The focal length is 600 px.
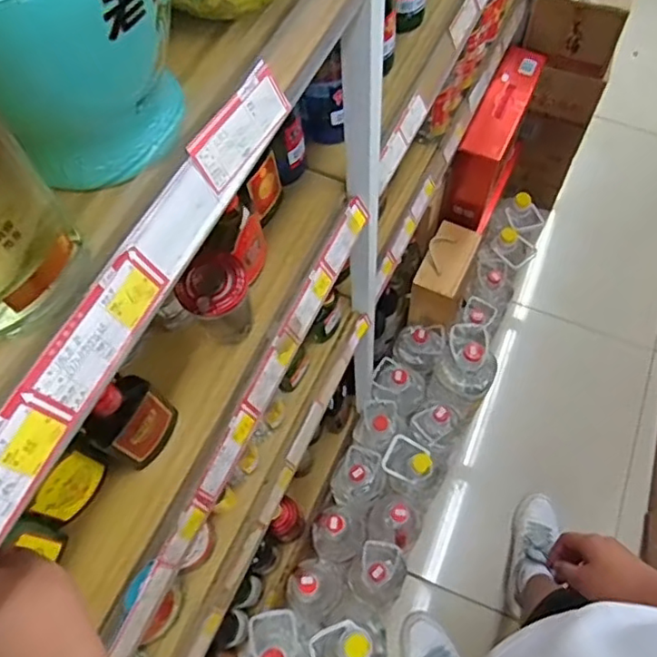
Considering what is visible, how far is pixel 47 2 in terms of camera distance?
0.901ft

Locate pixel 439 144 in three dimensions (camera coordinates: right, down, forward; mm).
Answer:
(215, -353, 1140)

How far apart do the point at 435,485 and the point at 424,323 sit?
1.314 feet

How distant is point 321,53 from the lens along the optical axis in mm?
452

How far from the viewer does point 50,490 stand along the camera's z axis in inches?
20.17

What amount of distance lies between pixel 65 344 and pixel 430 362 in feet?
4.08

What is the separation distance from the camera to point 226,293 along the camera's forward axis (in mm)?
558

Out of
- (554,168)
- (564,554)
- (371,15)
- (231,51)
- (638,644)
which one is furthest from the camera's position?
(554,168)

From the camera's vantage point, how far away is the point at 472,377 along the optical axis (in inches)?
57.35

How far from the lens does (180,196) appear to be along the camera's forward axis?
0.36m

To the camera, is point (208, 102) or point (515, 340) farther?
point (515, 340)

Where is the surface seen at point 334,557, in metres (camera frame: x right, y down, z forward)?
(0.015, 0.514, 1.346)

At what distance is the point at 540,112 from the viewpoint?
1552 millimetres

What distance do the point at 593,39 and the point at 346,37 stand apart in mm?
1075

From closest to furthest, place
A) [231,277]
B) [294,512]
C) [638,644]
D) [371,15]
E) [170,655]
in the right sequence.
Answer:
[638,644] < [371,15] < [231,277] < [170,655] < [294,512]

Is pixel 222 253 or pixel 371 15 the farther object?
pixel 222 253

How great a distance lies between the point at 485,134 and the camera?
1.28 m

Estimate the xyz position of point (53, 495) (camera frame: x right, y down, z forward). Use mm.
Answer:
(-226, 138, 515)

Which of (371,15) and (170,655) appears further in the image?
(170,655)

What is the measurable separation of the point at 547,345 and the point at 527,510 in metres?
0.52

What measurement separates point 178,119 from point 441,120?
0.81 m

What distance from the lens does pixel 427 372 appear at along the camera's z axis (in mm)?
1497

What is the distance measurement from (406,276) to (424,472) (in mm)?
472
